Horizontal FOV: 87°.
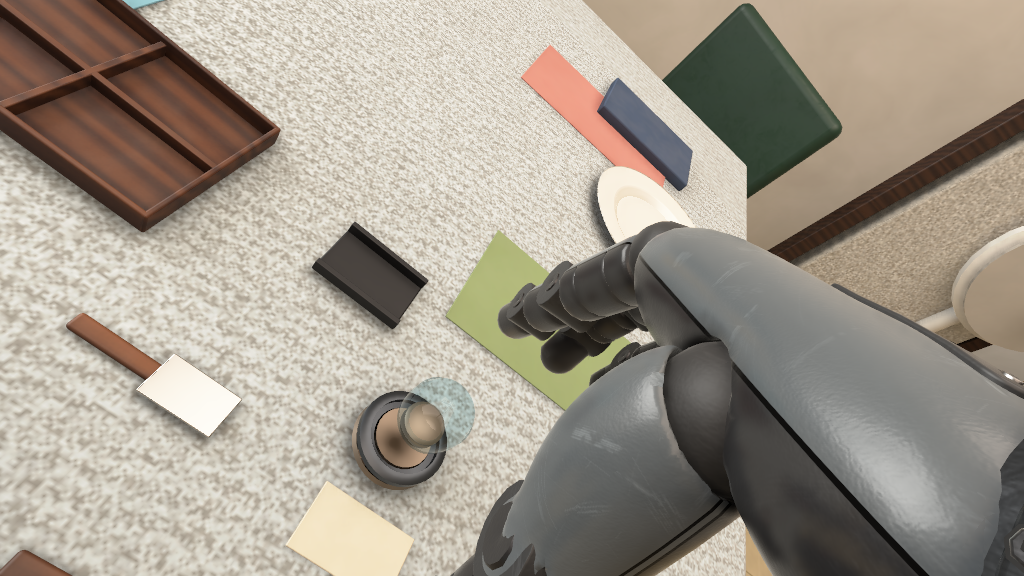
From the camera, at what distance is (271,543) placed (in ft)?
1.191

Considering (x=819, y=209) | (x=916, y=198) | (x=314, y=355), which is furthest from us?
(x=819, y=209)

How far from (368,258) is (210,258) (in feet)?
0.442

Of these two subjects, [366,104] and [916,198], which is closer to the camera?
[366,104]

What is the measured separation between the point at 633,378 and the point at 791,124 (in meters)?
1.769

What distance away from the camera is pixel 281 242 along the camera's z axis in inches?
18.85

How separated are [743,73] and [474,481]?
63.51 inches

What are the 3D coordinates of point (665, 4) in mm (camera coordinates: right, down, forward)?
(705, -1302, 2507)

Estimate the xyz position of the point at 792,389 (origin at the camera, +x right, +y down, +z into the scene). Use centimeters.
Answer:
(3.5, 1.3, 6.8)

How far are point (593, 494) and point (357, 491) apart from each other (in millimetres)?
371

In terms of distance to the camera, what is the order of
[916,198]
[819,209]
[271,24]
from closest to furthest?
[271,24]
[916,198]
[819,209]

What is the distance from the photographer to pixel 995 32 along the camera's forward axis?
2.201 metres

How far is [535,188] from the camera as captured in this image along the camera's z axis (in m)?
0.756

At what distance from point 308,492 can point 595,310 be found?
1.052 ft

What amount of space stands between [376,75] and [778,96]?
1.361 metres

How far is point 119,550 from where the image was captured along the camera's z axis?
0.316 meters

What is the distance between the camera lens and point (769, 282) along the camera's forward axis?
8.9 cm

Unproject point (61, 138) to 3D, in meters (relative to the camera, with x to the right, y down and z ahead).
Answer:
(-0.335, -0.111, 0.406)

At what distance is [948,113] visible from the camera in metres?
2.424

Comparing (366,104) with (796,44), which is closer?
(366,104)

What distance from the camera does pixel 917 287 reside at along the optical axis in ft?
5.683

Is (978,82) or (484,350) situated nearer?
(484,350)

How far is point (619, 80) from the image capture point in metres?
1.079
